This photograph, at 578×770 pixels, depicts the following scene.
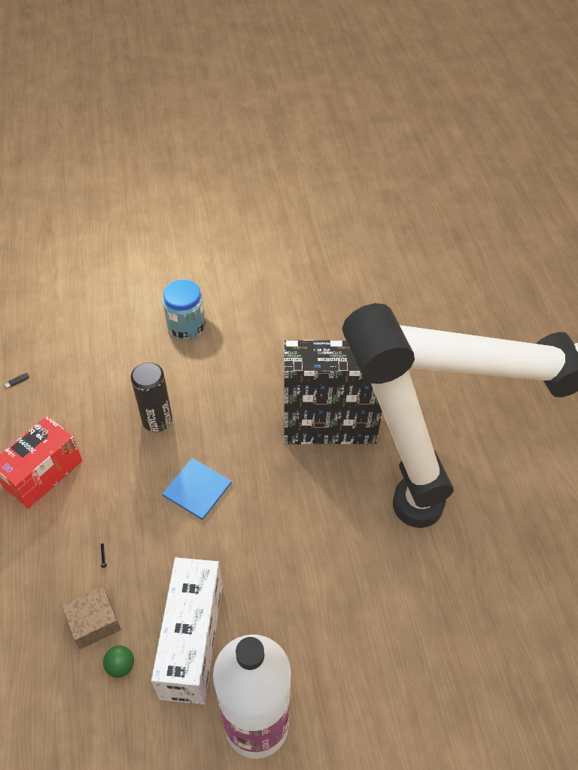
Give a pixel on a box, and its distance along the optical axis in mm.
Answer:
(38,462), 1231 mm

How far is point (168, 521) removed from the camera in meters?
1.26

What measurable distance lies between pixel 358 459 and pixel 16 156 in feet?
3.57

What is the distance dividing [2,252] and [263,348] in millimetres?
594

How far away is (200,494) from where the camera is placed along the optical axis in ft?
4.19

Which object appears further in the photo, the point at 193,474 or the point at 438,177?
the point at 438,177

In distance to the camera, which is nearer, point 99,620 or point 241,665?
point 241,665

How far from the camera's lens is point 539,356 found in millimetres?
1028

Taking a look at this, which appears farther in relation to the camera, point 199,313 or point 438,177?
point 438,177

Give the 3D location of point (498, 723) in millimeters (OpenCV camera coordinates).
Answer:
(288, 464, 1082)

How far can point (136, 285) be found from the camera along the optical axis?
156.2 centimetres

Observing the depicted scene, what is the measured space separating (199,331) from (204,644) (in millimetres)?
619

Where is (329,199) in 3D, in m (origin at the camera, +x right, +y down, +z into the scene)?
(0.088, -0.405, 1.719)

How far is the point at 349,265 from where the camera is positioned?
1.60m

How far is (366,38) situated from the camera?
6.901 ft

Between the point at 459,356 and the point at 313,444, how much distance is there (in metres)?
0.46

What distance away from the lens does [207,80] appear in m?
1.98

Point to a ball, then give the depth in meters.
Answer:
(118, 661), 1.085 meters

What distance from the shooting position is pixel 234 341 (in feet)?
4.85
